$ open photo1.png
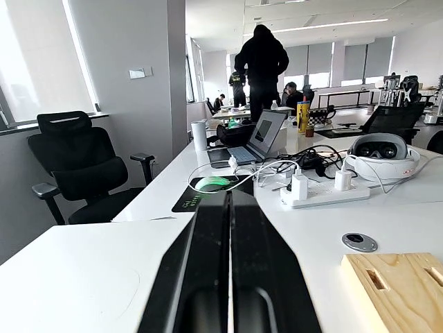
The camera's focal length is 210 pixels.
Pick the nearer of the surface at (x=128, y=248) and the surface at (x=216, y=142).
the surface at (x=128, y=248)
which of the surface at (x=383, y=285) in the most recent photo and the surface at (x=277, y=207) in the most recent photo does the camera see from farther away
the surface at (x=277, y=207) in the most recent photo
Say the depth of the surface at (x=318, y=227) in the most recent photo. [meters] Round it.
about 0.47 m
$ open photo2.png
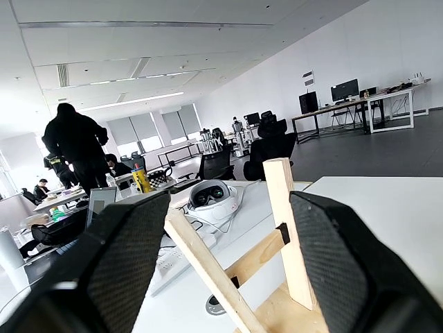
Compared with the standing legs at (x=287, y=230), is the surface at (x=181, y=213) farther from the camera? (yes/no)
no
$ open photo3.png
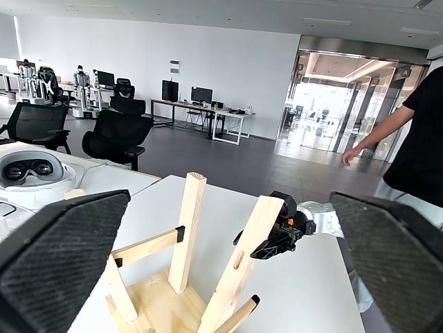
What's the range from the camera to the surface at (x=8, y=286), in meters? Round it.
about 0.04 m
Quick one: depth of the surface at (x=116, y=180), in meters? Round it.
about 0.81 m
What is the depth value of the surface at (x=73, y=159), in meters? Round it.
about 0.94 m
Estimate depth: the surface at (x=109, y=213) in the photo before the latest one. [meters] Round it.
about 0.07 m
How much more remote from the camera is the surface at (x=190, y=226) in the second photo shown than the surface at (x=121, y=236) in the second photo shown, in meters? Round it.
about 0.14 m
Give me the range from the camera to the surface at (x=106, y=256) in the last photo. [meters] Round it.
about 0.07 m
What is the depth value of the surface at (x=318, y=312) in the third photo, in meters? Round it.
about 0.41 m
